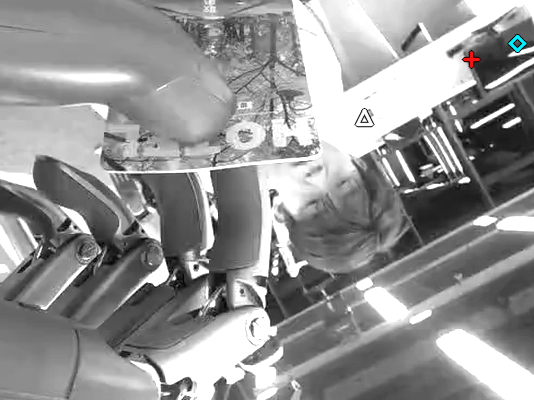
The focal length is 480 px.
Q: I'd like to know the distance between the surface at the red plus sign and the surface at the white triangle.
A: approximately 0.66 metres
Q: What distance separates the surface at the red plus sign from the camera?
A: approximately 2.86 metres
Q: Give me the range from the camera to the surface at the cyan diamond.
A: approximately 2.77 metres
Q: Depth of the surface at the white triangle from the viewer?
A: approximately 2.94 metres
